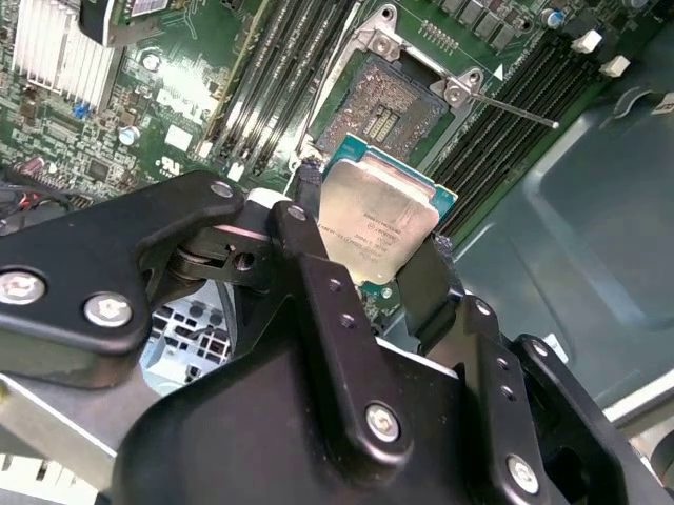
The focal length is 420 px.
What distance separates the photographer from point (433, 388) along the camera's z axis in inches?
3.33

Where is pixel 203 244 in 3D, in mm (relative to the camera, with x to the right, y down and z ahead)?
(-31, -1, 98)

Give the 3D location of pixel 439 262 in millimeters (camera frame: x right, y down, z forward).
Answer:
(35, 4, 138)

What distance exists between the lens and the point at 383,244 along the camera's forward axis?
5.92 inches

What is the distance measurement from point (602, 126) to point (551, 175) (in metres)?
0.03

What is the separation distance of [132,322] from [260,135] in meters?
0.19

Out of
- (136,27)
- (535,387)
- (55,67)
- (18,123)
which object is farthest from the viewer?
(18,123)

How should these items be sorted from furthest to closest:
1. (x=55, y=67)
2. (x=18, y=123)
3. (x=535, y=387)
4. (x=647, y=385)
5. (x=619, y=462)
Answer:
1. (x=18, y=123)
2. (x=55, y=67)
3. (x=647, y=385)
4. (x=535, y=387)
5. (x=619, y=462)

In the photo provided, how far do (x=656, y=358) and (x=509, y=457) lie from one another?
101 millimetres

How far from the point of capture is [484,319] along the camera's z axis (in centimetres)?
11.6

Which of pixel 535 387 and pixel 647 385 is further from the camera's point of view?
pixel 647 385

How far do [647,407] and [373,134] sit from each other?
17.4cm

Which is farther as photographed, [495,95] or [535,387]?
[495,95]

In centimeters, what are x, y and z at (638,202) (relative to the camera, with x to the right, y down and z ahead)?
(12.9, -2.0, 17.6)

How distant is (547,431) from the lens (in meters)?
0.10

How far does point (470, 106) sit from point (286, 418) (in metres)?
0.21

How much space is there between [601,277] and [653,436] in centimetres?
19.1

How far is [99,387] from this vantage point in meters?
0.06

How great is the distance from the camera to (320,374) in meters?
0.07

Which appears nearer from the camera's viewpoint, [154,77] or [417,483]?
[417,483]

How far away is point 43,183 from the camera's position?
25.6 centimetres

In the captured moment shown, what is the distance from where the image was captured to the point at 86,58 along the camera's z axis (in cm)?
21.0

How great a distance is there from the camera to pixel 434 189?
14.2 cm
